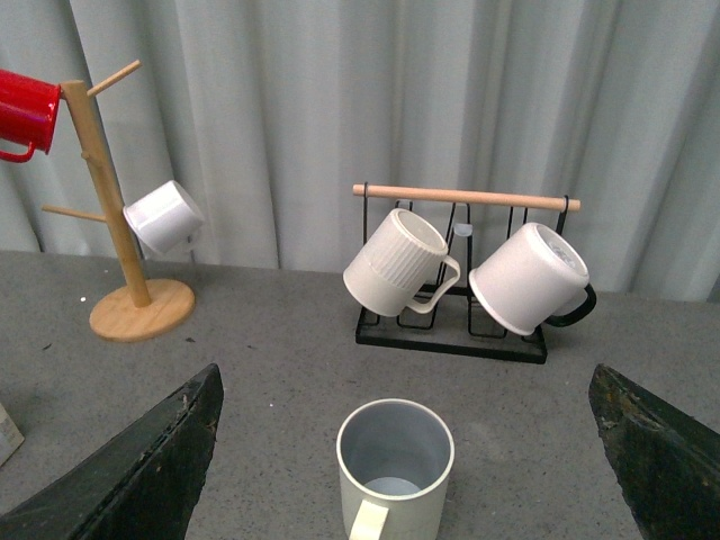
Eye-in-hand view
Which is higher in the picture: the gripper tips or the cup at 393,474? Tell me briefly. The gripper tips are higher in the picture.
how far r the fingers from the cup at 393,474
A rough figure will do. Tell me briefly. The straight-line distance between the gripper tips and the cup at 393,474 is 13 inches.
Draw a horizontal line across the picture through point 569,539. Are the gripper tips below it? No.
